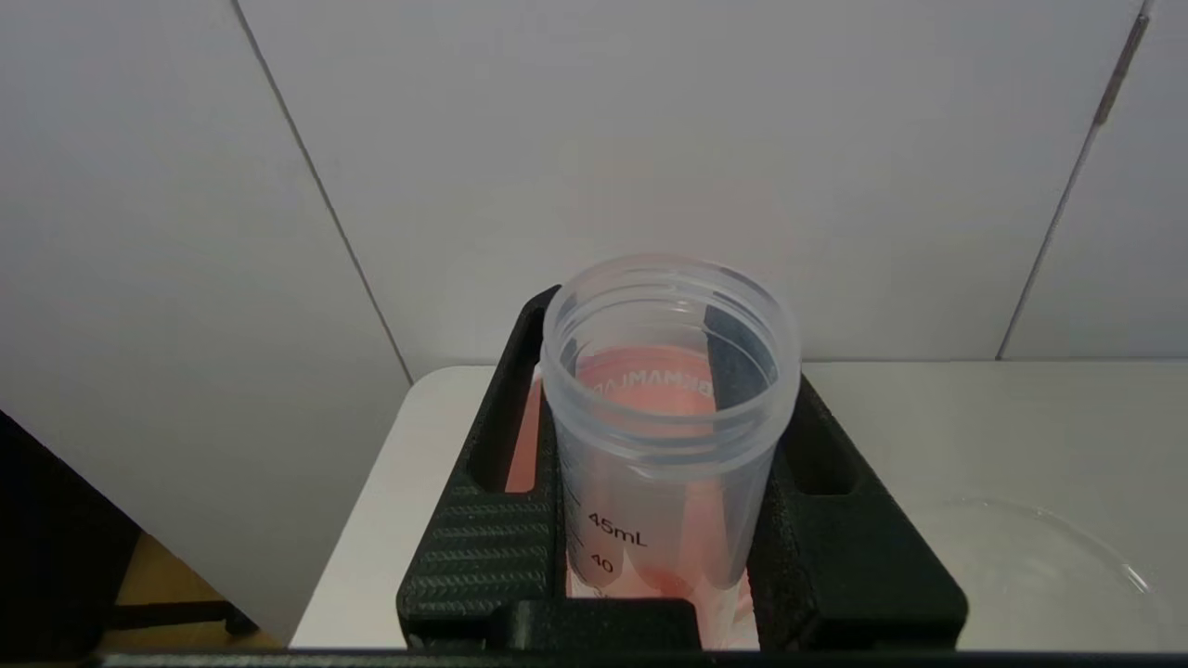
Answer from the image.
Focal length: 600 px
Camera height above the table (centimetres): 30.1
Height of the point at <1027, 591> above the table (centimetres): 0.0
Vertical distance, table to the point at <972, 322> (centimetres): 2.9
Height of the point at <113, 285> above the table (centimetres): 9.9
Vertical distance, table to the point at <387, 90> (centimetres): 20.0
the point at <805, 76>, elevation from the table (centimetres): 18.3
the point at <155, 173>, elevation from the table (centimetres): 17.2
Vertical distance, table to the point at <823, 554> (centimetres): 23.2
